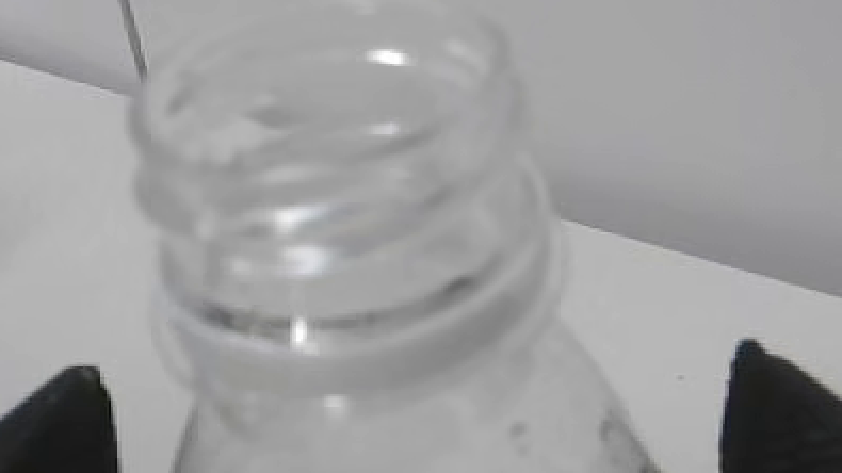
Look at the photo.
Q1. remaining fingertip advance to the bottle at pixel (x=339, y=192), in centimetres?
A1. approx. 26.1cm

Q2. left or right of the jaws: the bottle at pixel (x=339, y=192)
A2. left

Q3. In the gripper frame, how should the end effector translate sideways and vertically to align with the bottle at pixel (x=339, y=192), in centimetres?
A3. left: 2.5cm, then down: 8.8cm

